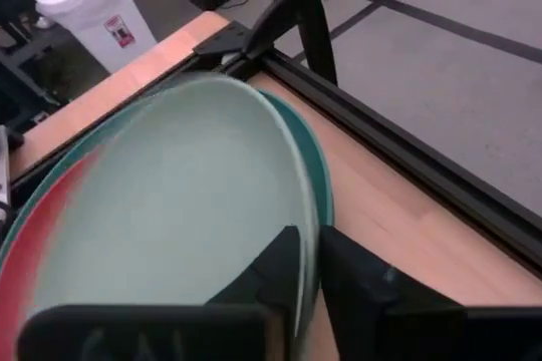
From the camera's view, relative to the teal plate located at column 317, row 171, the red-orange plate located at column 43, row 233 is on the left.
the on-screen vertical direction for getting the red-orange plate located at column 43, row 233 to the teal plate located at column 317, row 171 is up
